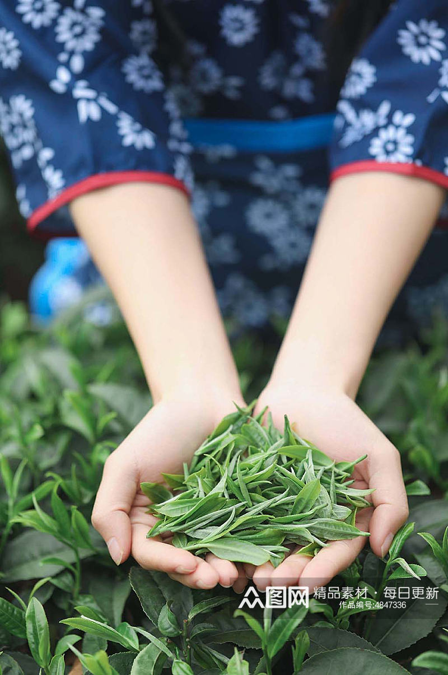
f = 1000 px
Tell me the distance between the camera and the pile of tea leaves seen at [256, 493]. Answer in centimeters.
59.2
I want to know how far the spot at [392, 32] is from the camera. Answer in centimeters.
71.6
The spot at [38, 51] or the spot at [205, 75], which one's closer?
spot at [38, 51]
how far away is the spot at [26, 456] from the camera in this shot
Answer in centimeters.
68.0
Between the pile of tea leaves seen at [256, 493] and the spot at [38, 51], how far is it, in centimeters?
36.5
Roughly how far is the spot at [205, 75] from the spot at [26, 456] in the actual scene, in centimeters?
37.7
